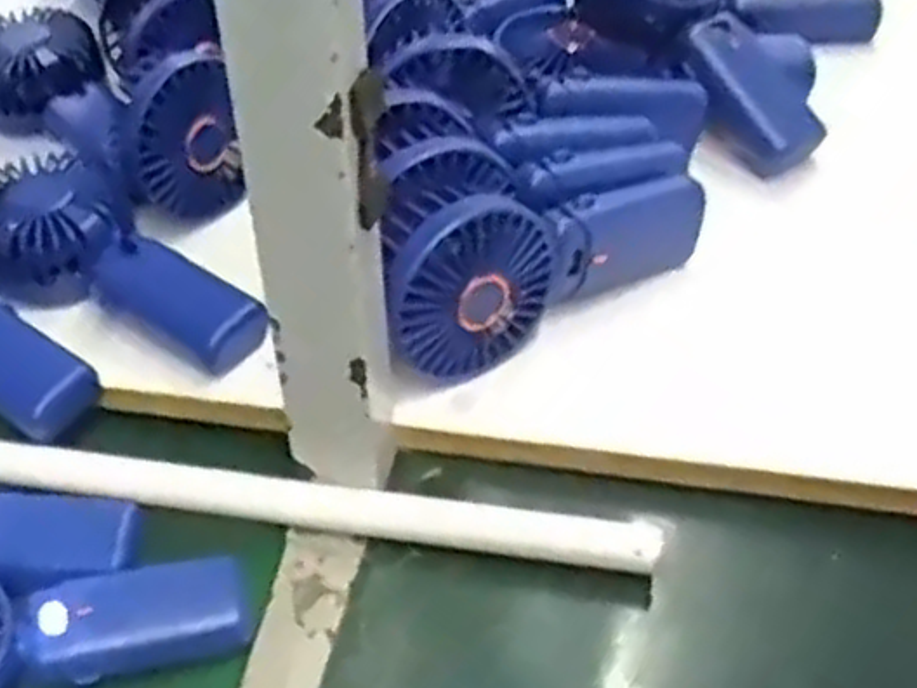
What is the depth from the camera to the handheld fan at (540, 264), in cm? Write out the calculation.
Edge pixels: (392, 350), (698, 182)
Real size across the line of sight ≈ 16.5 cm
Size in pixels = sqrt((698 - 392)^2 + (350 - 182)^2) = 349 px
Focal length ≈ 1210 px
Depth = focal length * real size / size in pixels = 1210 * 16.5 / 349 = 57.2 cm
